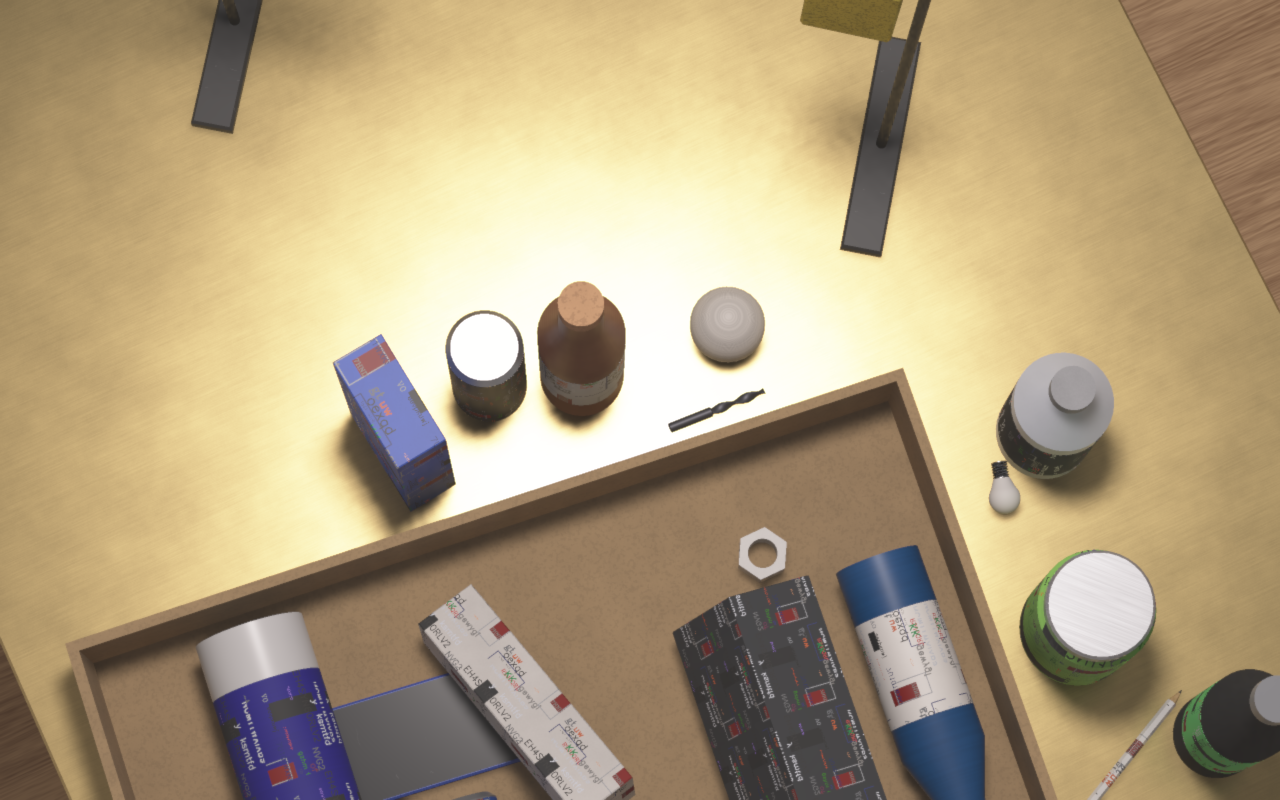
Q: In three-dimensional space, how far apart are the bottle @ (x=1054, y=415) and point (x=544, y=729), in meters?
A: 0.40 m.
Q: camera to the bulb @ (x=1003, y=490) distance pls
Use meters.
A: 2.50 m.
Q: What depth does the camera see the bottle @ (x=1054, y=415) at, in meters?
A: 2.40 m.
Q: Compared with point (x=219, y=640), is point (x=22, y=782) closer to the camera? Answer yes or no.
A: No.
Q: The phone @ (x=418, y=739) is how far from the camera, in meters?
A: 2.48 m.
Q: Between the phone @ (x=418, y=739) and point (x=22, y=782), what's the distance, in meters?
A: 0.79 m.
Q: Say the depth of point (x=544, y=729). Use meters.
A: 2.42 m.
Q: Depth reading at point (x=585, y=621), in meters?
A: 2.50 m.
